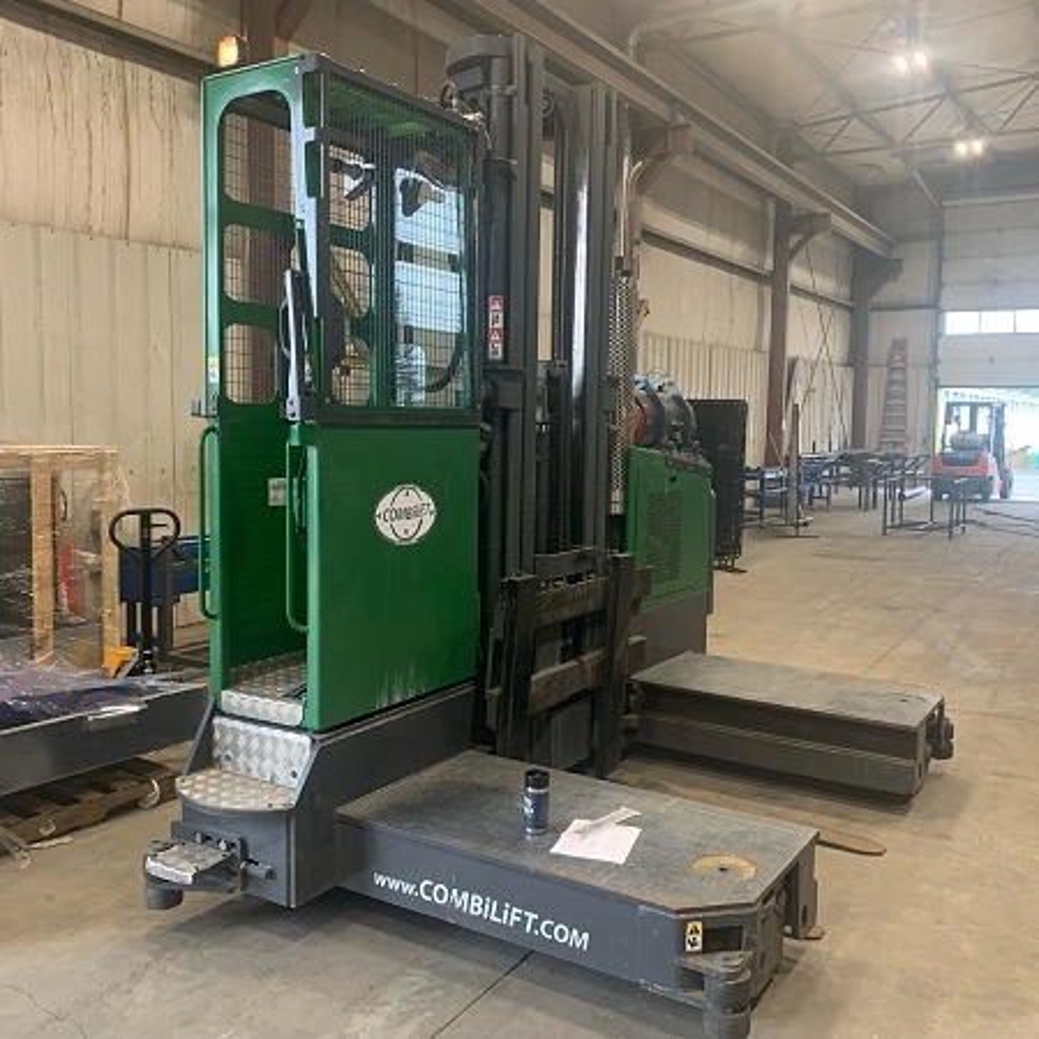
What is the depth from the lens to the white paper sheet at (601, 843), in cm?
280.5
